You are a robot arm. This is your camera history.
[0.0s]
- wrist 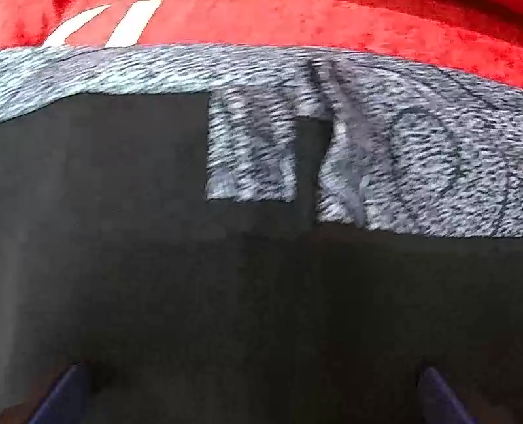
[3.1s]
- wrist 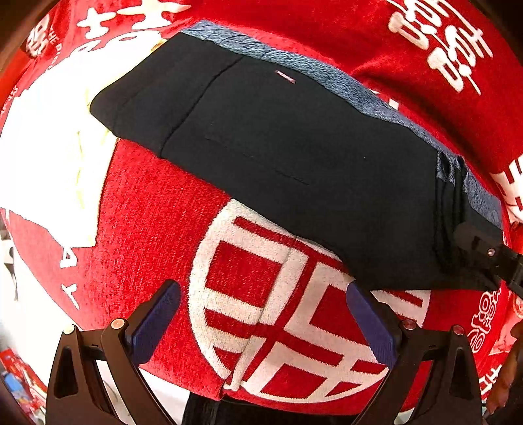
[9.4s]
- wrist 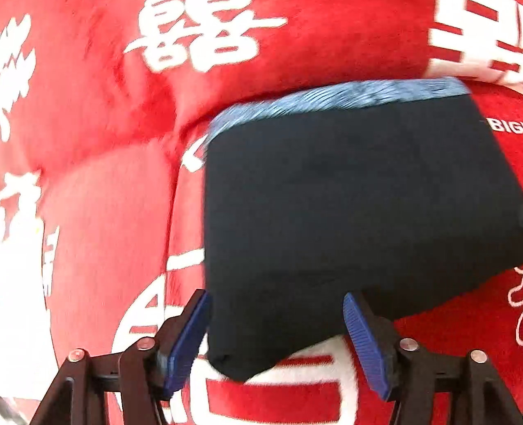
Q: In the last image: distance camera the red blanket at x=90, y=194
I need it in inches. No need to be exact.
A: It's 12 inches away.
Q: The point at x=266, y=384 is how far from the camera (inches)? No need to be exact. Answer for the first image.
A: 4 inches, roughly.
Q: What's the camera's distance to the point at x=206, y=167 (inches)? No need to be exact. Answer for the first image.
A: I'd estimate 5 inches.
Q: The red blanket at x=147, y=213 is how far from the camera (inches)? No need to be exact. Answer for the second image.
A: Estimated at 6 inches.
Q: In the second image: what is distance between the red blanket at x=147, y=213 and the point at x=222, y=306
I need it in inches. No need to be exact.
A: 4 inches or so.
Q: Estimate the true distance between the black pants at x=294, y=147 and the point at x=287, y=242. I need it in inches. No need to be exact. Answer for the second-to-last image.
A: Estimated: 3 inches.
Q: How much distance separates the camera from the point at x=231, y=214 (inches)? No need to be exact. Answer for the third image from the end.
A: 5 inches, roughly.
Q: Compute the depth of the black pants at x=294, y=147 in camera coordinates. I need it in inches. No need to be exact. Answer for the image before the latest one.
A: Roughly 6 inches from the viewpoint.
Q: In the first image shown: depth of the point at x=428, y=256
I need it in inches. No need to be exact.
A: Approximately 5 inches.
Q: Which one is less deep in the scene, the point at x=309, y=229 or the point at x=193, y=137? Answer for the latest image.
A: It's the point at x=309, y=229.
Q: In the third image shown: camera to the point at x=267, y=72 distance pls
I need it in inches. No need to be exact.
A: Around 10 inches.
